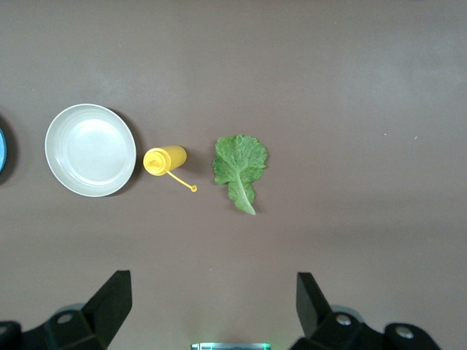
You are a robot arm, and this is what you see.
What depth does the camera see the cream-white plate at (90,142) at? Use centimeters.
61.6 cm
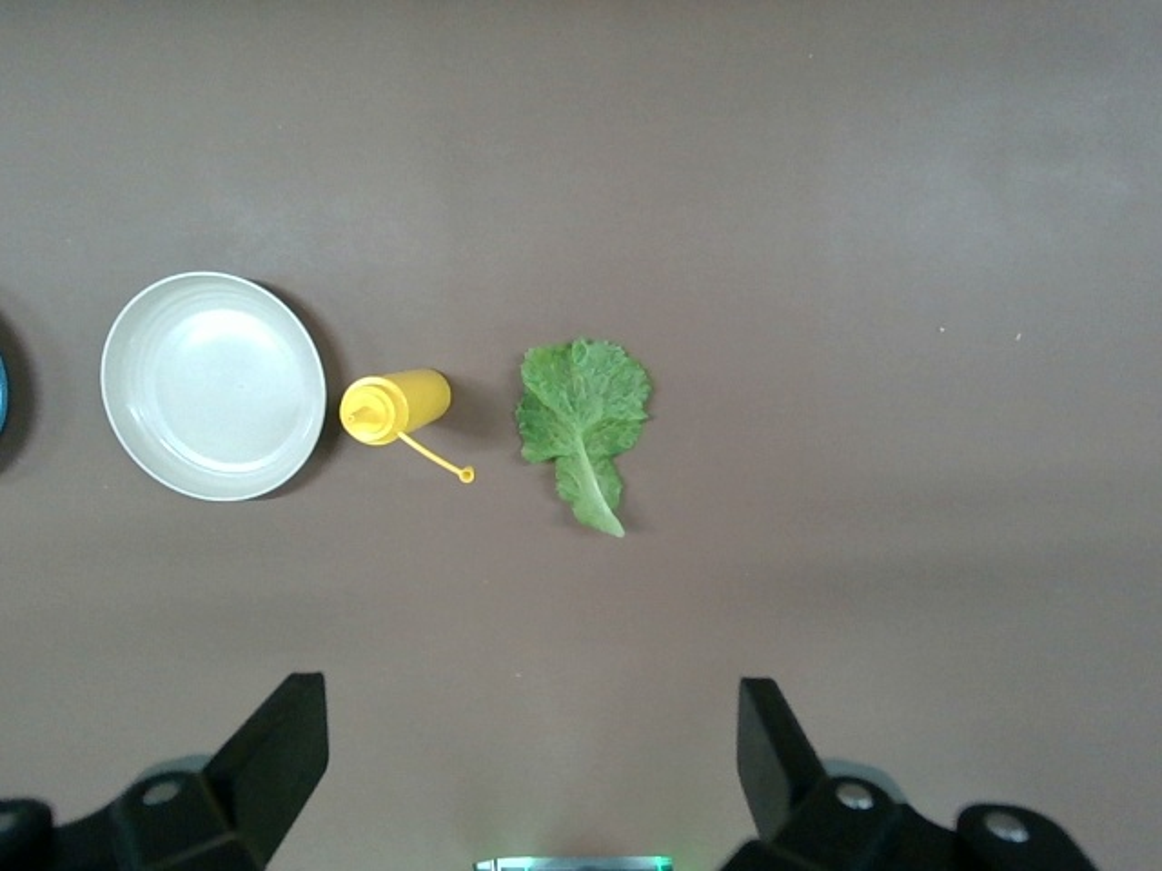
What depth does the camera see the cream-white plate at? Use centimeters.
62.1 cm
